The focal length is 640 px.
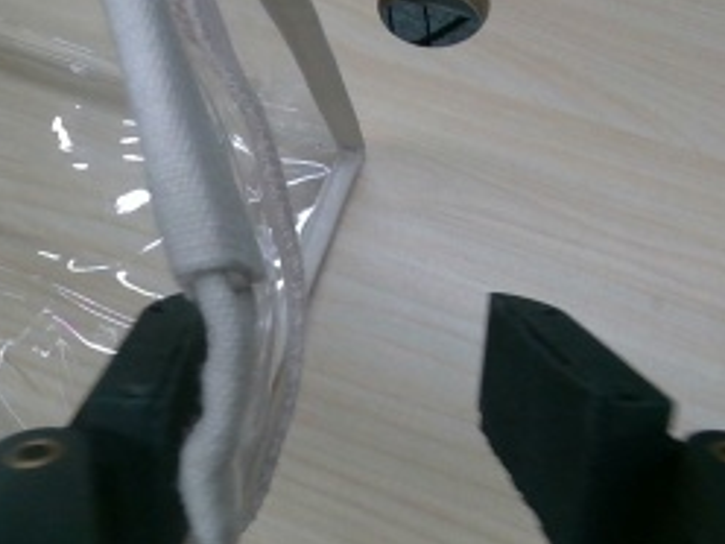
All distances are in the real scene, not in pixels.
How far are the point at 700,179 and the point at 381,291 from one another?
13.4 centimetres

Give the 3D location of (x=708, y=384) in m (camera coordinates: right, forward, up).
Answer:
(0.121, 0.237, -0.040)

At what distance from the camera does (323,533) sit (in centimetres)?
21.5

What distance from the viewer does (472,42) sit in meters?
0.290

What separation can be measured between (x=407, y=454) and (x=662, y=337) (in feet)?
0.336

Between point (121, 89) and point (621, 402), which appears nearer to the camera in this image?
point (621, 402)

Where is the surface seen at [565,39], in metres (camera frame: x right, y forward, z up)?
(0.087, 0.291, 0.101)

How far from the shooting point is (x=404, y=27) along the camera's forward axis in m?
0.303

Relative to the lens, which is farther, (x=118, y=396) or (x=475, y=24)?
(x=475, y=24)

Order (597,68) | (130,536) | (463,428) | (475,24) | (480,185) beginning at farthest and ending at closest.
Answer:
(475,24) > (597,68) > (480,185) > (463,428) > (130,536)

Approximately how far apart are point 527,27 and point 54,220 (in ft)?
0.727

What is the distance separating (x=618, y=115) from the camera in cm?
27.7

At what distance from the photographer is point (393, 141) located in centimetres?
27.2

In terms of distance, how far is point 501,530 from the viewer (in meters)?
0.218

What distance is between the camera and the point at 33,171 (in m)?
0.263

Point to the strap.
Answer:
[171, 168]

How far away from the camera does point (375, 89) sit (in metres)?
0.281

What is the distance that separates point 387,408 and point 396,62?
151 mm
